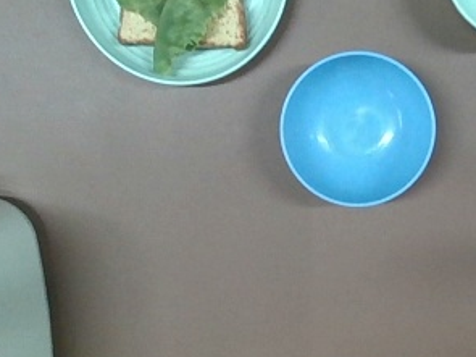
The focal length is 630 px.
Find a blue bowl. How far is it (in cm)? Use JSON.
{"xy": [357, 115], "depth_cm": 57.9}
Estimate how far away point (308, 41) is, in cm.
58.4
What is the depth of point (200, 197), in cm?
61.5
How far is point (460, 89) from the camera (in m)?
0.591
